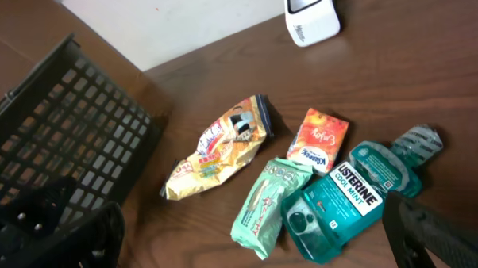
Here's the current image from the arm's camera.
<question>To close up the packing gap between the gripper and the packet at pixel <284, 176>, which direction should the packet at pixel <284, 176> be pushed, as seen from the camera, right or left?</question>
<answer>Left</answer>
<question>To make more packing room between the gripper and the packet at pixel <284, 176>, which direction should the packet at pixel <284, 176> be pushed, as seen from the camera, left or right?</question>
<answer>Right</answer>
